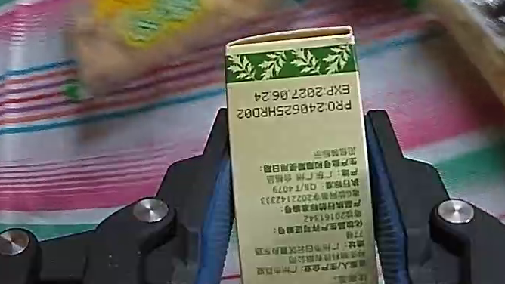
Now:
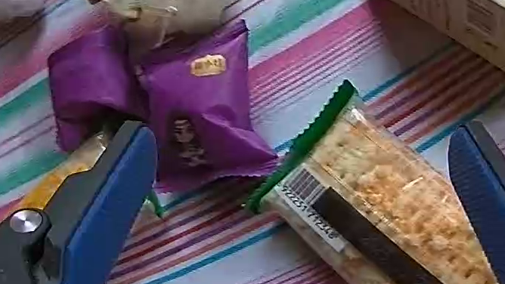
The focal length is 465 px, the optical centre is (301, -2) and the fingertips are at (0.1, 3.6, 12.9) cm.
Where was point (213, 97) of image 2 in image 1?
out of view
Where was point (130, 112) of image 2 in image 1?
out of view
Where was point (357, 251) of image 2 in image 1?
out of view
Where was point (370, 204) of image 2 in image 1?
out of view
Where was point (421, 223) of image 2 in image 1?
out of view
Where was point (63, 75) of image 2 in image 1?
out of view
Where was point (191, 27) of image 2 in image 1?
out of view
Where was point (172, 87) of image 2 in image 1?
out of view
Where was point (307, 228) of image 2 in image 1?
[471, 26]
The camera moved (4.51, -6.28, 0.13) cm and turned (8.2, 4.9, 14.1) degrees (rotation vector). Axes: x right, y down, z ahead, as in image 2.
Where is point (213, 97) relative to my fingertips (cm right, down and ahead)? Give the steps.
Match in image 1: out of view, so can't triangulate
Depth ≈ 17.5 cm
Right of the camera = (x - centre x) · depth / focal length = (213 - 301) · 17.5 / 465 = -3.3 cm
Down from the camera = (y - centre y) · depth / focal length = (97 - (-2)) · 17.5 / 465 = 3.7 cm
Offset = (right, down, depth) - fingertips = (-3.3, 3.7, 17.5) - (0.1, 3.6, 12.9) = (-3.4, 0.1, 4.6) cm
Between the fingers? no
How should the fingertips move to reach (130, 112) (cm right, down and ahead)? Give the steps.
Match in image 1: out of view, so can't triangulate
Depth ≈ 19.5 cm
Right of the camera ≈ -7.7 cm
Down from the camera ≈ 5.1 cm
Offset = (right, down, depth) - fingertips = (-7.7, 5.1, 19.5) - (0.1, 3.6, 12.9) = (-7.8, 1.5, 6.6) cm
Between the fingers? no
